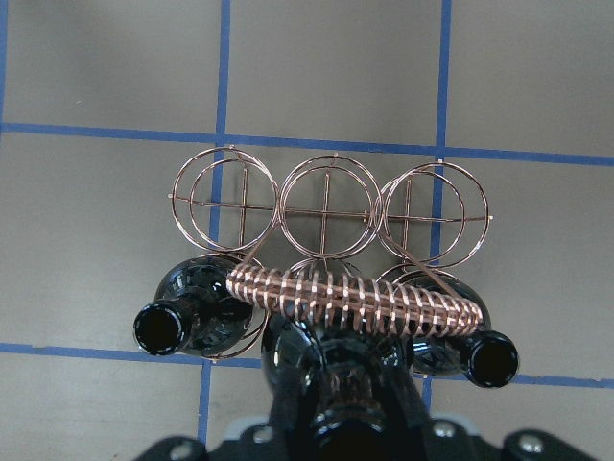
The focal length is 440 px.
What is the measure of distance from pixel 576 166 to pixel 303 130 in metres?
0.297

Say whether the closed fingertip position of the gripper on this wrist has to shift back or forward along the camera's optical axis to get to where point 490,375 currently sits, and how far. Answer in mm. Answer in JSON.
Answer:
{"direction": "forward", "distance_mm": 65}

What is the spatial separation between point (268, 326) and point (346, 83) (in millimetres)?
335

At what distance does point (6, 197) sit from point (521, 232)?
55.9 cm

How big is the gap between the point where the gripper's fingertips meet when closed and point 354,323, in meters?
0.026

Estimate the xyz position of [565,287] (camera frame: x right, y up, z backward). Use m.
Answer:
(0.274, -0.065, -0.478)

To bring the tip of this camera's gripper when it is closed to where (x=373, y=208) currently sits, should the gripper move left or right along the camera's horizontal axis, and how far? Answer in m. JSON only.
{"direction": "right", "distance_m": 0.053}

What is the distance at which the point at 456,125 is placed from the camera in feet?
1.565

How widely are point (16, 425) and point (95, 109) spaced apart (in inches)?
13.99

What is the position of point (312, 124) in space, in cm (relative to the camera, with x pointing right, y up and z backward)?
(0.0, 11.1, -47.7)

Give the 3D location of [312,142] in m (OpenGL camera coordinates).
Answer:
(0.000, 0.091, -0.477)

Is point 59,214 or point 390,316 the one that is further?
point 59,214

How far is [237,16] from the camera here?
0.476 meters

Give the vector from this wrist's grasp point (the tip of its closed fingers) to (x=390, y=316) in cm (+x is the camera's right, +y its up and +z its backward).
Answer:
(1.8, 2.8, -0.1)

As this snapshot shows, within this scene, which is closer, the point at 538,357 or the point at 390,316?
the point at 390,316

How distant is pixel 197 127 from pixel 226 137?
3.4 cm

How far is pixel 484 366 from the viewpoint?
0.224 metres

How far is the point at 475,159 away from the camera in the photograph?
47.8cm

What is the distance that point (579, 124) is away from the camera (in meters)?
0.477

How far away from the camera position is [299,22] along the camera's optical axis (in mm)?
476

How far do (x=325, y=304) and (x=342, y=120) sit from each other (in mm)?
349

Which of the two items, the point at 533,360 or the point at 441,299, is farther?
the point at 533,360

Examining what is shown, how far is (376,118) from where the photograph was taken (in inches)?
18.77

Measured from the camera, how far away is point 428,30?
18.74 inches

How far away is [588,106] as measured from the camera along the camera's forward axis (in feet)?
1.564
